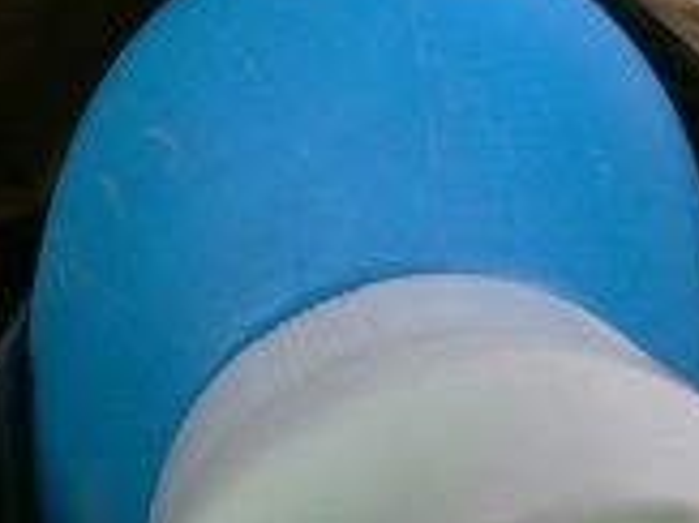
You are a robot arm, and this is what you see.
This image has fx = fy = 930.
Which is more close to camera, the spot at (x=400, y=207) or the spot at (x=32, y=6)? The spot at (x=400, y=207)
From where this photo was taken, how far away is the spot at (x=87, y=23)? (in cm) 22.1 cm
How much depth separates the blue bottle at pixel (x=379, y=207) from the spot at (x=6, y=6)? (in cm) 13.7 cm
Find the distance between the blue bottle at pixel (x=379, y=207) and the spot at (x=32, y=6). (in cm) 16.9 cm
Work out how far the spot at (x=87, y=23) is from the spot at (x=400, y=207). (in cm) 16.5 cm
